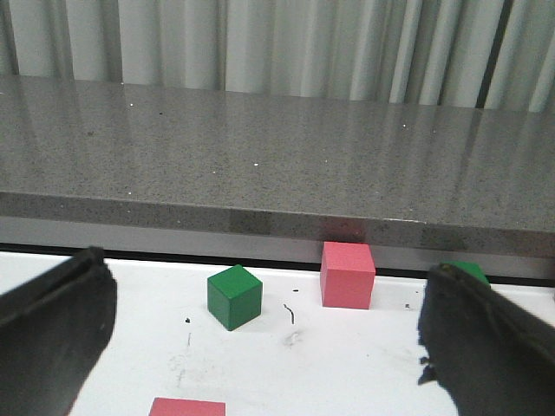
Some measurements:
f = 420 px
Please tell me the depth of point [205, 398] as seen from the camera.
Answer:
Maybe 16.5 in.
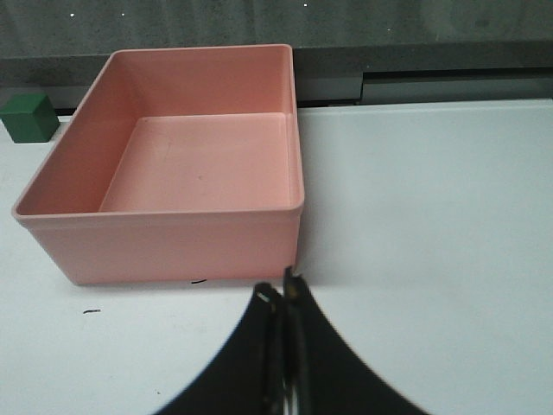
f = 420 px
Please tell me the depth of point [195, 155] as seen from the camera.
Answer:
Maybe 22.0 in.
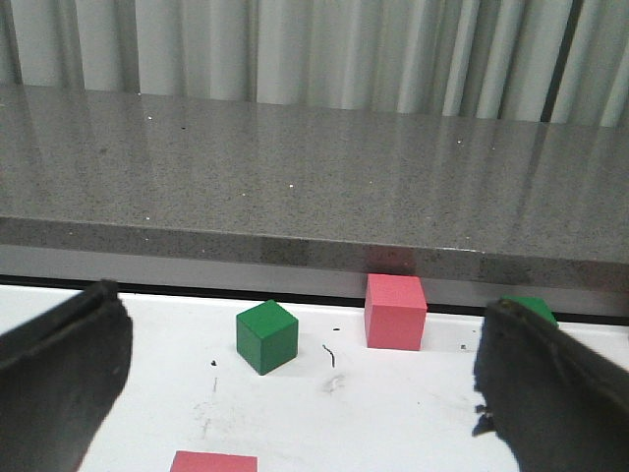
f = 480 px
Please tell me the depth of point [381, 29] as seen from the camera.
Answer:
Maybe 42.2 in.
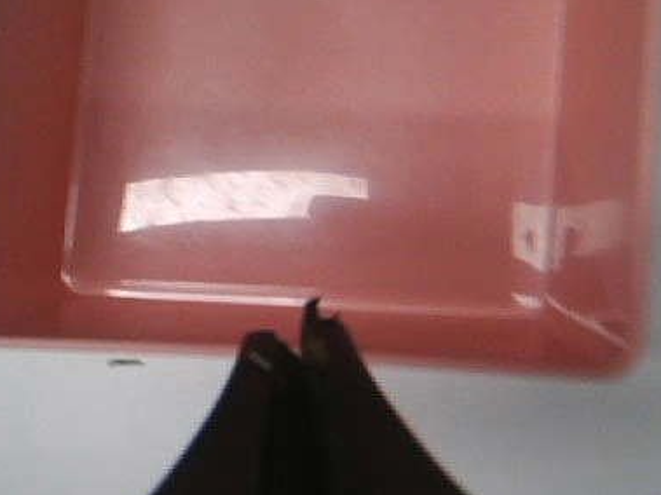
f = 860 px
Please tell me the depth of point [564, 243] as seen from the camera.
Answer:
Maybe 14.4 in.
